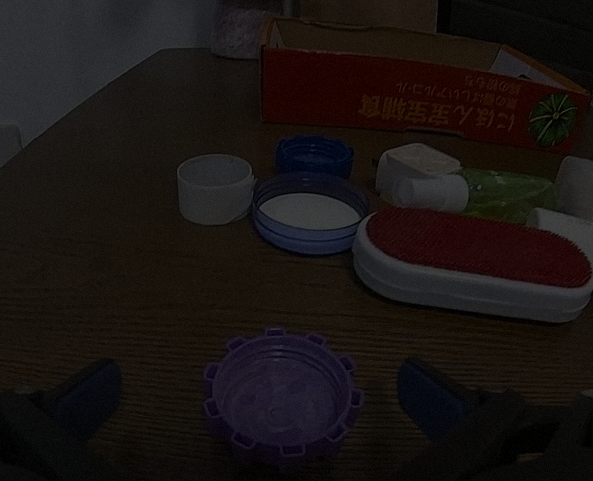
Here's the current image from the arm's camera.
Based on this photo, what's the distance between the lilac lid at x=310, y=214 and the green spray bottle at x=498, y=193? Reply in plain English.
A straight line from the lilac lid at x=310, y=214 to the green spray bottle at x=498, y=193 would be 11.2 centimeters long.
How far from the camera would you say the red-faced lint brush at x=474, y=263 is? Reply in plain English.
The picture puts the red-faced lint brush at x=474, y=263 at a depth of 20.2 centimeters.
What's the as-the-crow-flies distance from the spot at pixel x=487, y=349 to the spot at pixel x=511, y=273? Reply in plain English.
Measured in 3D, the distance from the spot at pixel x=487, y=349 to the spot at pixel x=511, y=273 is 3.6 centimeters.
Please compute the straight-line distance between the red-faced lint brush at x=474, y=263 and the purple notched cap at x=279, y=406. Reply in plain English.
A string stretched from the red-faced lint brush at x=474, y=263 to the purple notched cap at x=279, y=406 would measure 11.2 centimeters.
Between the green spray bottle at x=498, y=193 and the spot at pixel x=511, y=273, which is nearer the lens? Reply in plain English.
The spot at pixel x=511, y=273 and the green spray bottle at x=498, y=193 differ in depth, and the closer of them is the spot at pixel x=511, y=273.
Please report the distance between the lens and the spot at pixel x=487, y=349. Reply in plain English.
The camera sees the spot at pixel x=487, y=349 at a depth of 19.7 centimeters.
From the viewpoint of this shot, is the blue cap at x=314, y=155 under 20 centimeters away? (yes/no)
no
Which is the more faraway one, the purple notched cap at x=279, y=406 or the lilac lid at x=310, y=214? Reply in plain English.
Ranking the purple notched cap at x=279, y=406 and the lilac lid at x=310, y=214 by depth, the farther comes out as the lilac lid.
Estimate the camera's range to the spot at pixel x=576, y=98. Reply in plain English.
The distance from the camera to the spot at pixel x=576, y=98 comes out to 38.2 centimeters.
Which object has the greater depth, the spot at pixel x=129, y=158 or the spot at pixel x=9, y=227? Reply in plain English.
Comparing the spot at pixel x=129, y=158 with the spot at pixel x=9, y=227, the object at greater depth is the spot at pixel x=129, y=158.
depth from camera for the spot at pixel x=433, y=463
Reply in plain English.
The range from the camera to the spot at pixel x=433, y=463 is 7.0 centimeters.
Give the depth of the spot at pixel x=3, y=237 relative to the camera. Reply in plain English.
Seen from the camera, the spot at pixel x=3, y=237 lies at a depth of 24.1 centimeters.
